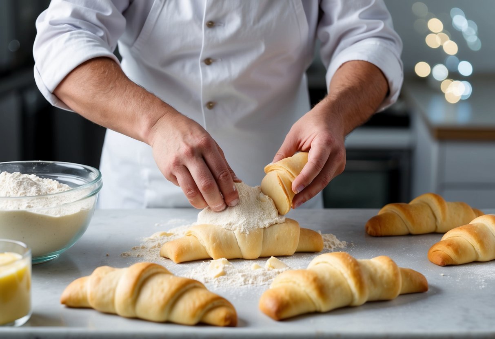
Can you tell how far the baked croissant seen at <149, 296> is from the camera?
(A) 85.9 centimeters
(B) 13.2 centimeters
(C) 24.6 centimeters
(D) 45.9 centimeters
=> (A)
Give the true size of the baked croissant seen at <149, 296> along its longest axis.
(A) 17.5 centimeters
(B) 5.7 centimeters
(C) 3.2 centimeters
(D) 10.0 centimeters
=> (A)
